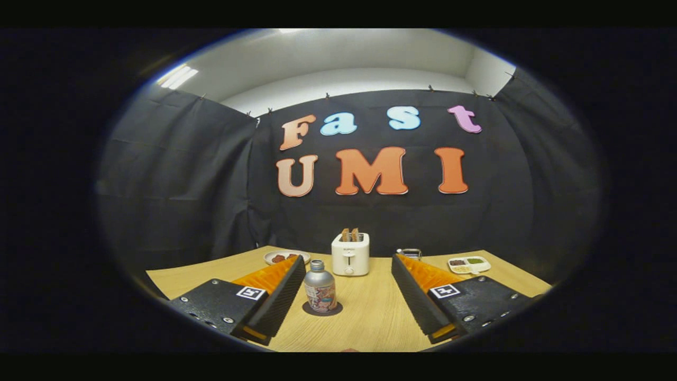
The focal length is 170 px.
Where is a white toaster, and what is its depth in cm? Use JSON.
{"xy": [349, 252], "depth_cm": 55.7}
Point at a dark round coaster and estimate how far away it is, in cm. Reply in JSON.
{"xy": [309, 310], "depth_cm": 32.4}
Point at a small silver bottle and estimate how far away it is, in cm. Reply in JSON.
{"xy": [320, 286], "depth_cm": 31.5}
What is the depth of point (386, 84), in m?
0.967
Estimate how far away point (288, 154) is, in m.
1.035
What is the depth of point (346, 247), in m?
0.559
